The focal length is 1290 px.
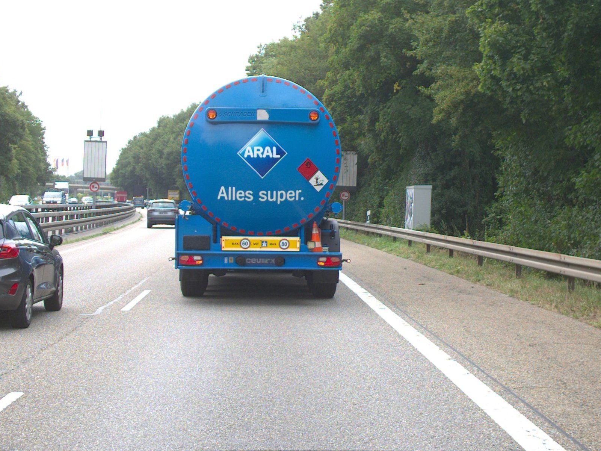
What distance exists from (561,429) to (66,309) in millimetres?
10564

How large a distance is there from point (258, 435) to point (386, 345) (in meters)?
5.59

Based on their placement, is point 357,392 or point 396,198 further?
point 396,198

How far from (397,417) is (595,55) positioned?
20.5 m

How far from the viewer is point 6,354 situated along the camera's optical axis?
41.3 ft

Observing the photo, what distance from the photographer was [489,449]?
809cm

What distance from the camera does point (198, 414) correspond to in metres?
9.23

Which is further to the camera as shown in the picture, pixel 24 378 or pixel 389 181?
pixel 389 181

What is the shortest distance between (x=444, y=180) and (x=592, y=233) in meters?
18.7

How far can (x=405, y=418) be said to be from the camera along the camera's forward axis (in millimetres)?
9165

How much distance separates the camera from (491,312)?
60.7 ft

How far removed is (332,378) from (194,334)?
13.0 feet

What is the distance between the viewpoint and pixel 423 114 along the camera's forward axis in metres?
47.6

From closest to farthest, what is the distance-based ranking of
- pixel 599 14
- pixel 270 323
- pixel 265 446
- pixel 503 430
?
pixel 265 446, pixel 503 430, pixel 270 323, pixel 599 14

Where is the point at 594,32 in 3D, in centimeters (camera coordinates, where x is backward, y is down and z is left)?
(-2519, -375, -574)

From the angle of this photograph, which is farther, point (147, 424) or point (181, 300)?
point (181, 300)

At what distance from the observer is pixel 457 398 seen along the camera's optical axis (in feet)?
33.4

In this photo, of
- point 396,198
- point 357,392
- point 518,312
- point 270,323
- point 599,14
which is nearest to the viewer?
point 357,392

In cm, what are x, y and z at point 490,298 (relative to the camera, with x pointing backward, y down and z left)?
(-2092, 117, -308)

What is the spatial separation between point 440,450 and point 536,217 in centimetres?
2936

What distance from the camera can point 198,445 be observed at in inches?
320

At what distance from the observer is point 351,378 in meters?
11.2

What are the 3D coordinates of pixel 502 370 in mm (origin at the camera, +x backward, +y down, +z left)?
(-11850, 1327, -1852)
